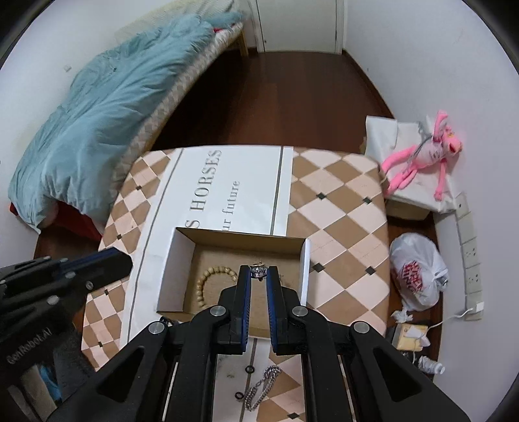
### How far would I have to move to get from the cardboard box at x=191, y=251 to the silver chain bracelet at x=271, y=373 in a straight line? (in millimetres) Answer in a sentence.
I'd say 223 mm.

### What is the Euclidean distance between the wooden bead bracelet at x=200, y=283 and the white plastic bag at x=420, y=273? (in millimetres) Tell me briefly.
Just about 623 mm.

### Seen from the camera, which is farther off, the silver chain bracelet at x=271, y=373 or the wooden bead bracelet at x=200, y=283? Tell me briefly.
the wooden bead bracelet

